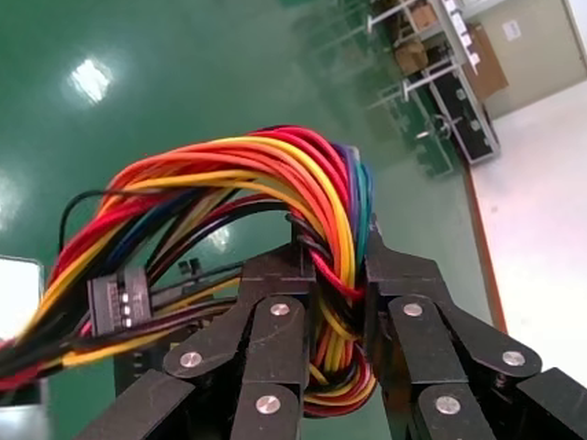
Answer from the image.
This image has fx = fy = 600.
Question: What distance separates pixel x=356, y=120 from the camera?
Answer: The range from the camera to pixel x=356, y=120 is 462.0 centimetres.

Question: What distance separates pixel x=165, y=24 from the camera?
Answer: The range from the camera to pixel x=165, y=24 is 249.2 centimetres.

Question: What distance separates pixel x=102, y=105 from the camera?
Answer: The range from the camera to pixel x=102, y=105 is 193.1 centimetres.

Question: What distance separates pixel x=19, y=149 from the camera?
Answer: The range from the camera to pixel x=19, y=149 is 155.3 centimetres.

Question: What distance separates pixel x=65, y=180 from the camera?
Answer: The range from the camera to pixel x=65, y=180 is 166.2 centimetres.

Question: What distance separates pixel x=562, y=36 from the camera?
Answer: The range from the camera to pixel x=562, y=36 is 648.5 centimetres.

